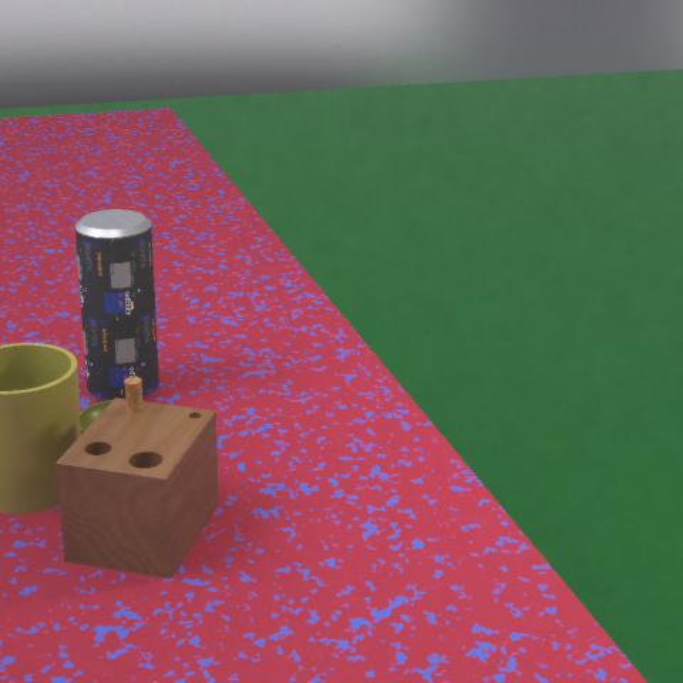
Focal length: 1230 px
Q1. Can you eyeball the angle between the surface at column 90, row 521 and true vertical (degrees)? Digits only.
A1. 0

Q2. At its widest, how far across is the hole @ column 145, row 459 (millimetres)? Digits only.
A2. 19

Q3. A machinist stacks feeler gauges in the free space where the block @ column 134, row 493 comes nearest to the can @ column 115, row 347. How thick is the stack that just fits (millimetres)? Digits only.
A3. 117

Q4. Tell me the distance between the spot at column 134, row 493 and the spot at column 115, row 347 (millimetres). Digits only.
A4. 213

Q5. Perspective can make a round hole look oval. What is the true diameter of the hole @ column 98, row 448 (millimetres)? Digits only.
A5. 16

